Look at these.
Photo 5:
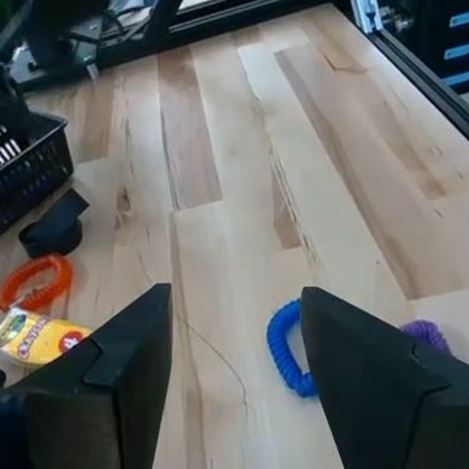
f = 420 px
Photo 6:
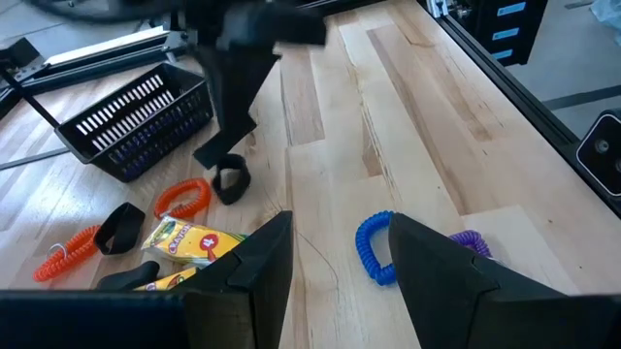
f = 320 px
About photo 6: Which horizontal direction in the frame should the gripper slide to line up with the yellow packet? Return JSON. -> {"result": "left"}
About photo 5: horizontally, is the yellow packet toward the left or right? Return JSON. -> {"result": "left"}
